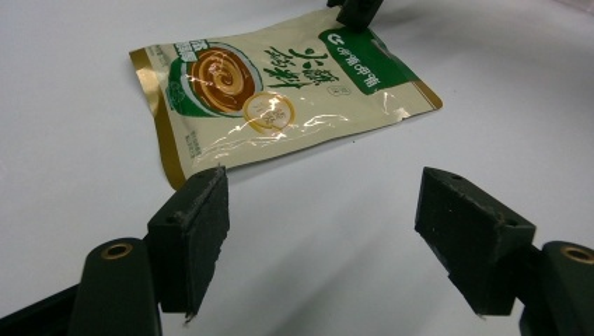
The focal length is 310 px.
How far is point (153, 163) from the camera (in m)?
0.162
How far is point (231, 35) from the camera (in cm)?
23.9
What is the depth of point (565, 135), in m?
0.203
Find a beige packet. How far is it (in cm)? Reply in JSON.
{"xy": [296, 84], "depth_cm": 19.3}
